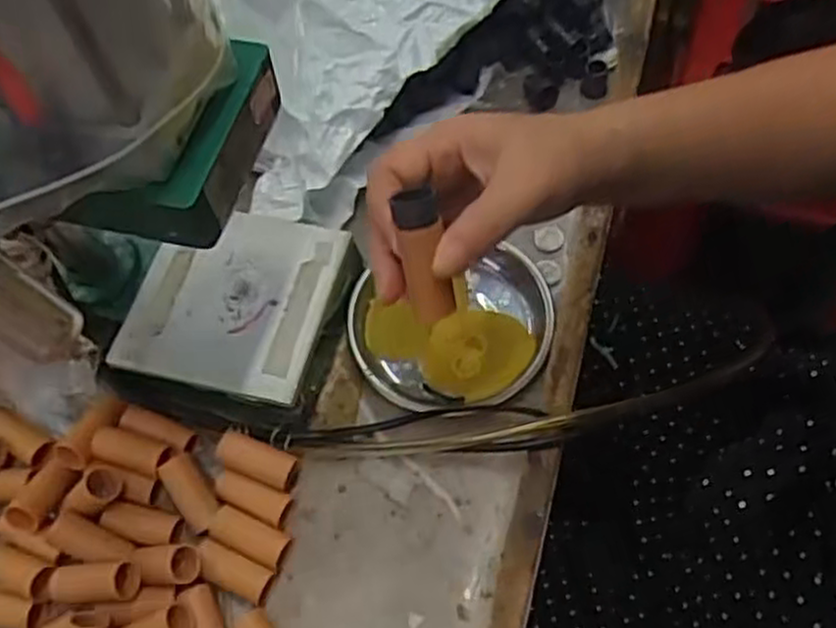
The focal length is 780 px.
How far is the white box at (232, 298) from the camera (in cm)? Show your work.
Edge pixels: (106, 361), (350, 235)
Real size: about 17.4 cm
Size in pixels = sqrt((350 - 106)^2 + (361 - 235)^2) = 275 px
Distance from the camera = focal length * real size / size in pixels = 780 * 17.4 / 275 = 49.4 cm
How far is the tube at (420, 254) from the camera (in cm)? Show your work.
Edge pixels: (410, 188), (435, 323)
Real size: about 6.0 cm
Size in pixels = sqrt((435 - 410)^2 + (323 - 188)^2) = 137 px
Distance from the camera = focal length * real size / size in pixels = 780 * 6.0 / 137 = 34.2 cm
